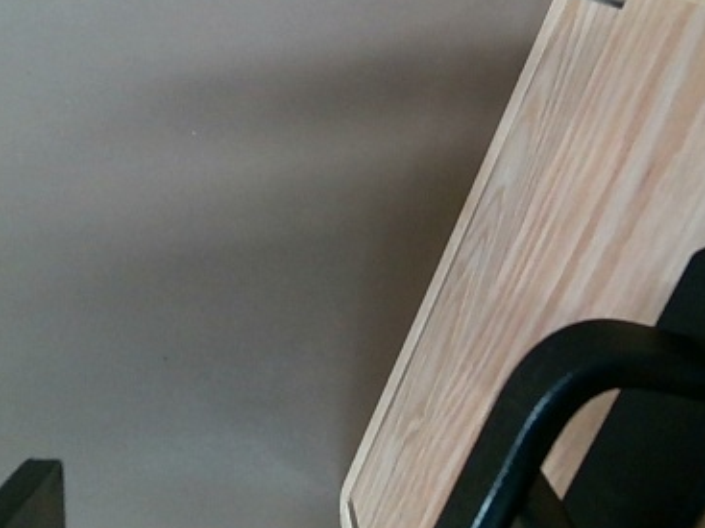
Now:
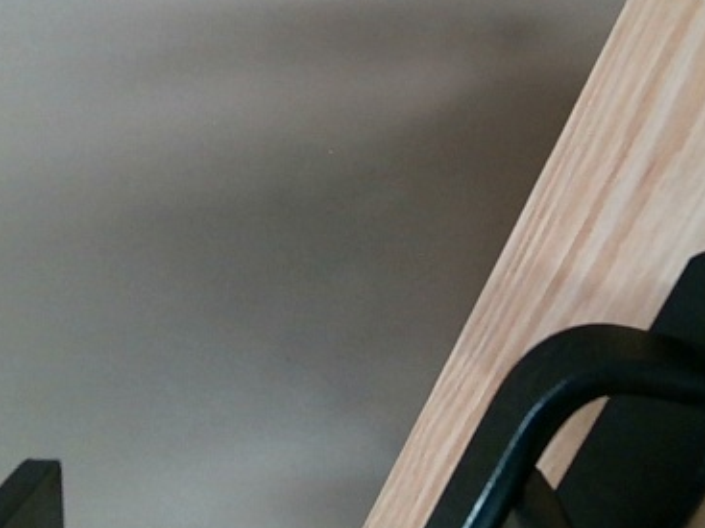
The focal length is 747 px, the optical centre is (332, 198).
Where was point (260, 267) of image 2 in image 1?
[127, 257]
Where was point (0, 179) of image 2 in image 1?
out of view
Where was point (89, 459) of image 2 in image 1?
out of view
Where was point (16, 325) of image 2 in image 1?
out of view
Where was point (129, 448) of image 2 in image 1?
[2, 456]
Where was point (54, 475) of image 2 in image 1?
on the gripper
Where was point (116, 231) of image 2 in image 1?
out of view
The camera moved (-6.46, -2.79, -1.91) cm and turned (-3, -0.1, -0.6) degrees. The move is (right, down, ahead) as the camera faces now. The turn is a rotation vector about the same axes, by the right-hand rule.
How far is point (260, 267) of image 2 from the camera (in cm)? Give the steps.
Match in image 1: (127, 257)
Lens distortion: small
Corrected for the turn = (127, 257) rotated by (3, 0.1, 0.6) degrees = (129, 216)
Disparity in x = 129 - 260 = -131 px
Pixels from centre = 129 - 332 = -203 px
Depth = (focal length × move right - pixels from centre × move ahead) / disparity = (747 × (-6.46) - (-203) × (-1.91)) / (-131) = (-4825.62 - 387.73) / (-131) = -5213.35 / (-131) = 39.8 cm
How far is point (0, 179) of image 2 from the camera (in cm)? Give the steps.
Match in image 1: out of view, so can't triangulate
Depth by eye ≈ 35.6 cm
